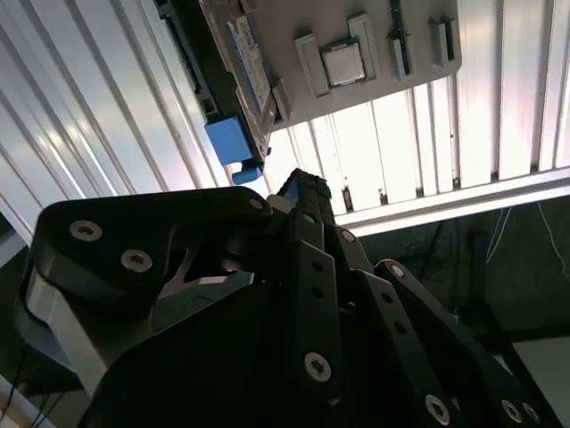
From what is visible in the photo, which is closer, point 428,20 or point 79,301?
point 79,301

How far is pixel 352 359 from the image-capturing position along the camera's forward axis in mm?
82

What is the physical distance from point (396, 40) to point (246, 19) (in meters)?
0.124

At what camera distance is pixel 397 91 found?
33.2cm

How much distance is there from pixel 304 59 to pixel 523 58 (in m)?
0.200

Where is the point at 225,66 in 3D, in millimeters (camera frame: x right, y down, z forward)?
(-32, -79, 188)

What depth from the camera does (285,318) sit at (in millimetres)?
76

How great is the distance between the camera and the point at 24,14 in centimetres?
31.6

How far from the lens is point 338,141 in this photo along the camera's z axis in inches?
14.53

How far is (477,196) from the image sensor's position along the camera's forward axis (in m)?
0.395

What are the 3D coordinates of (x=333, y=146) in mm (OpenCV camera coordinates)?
(51, -70, 372)

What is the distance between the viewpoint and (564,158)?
367 millimetres

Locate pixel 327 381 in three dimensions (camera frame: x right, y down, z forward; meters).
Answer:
(0.008, 0.031, 0.064)

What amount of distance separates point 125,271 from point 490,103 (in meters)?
0.376

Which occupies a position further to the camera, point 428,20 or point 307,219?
point 428,20

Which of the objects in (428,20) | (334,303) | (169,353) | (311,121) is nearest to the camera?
(169,353)

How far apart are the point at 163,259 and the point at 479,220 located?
150.9 centimetres

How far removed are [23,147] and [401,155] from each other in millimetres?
414

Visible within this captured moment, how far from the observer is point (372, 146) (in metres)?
0.371

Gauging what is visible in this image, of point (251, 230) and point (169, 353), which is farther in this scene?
point (251, 230)

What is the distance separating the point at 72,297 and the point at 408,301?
93 mm

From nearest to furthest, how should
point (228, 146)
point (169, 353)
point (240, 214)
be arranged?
point (169, 353) < point (240, 214) < point (228, 146)

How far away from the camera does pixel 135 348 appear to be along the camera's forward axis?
63 mm
